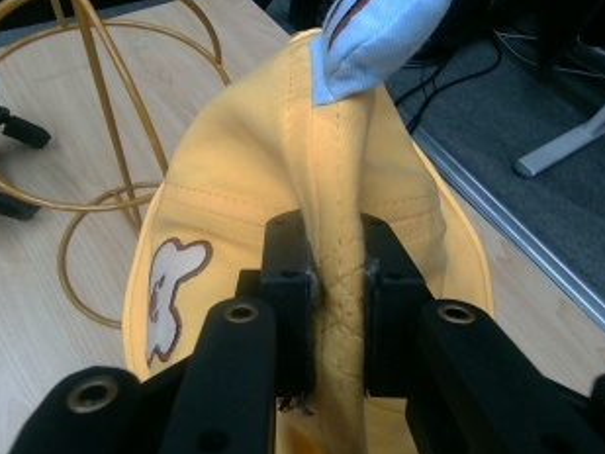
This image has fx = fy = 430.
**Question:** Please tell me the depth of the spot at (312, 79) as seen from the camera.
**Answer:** about 3.4 in

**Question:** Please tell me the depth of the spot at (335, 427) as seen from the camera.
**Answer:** about 3.4 in

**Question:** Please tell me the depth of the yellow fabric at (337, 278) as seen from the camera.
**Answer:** about 3.3 in

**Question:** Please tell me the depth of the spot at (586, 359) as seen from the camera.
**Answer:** about 16.2 in

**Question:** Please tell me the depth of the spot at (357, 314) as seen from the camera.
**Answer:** about 3.3 in

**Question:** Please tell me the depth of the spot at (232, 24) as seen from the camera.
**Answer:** about 24.1 in

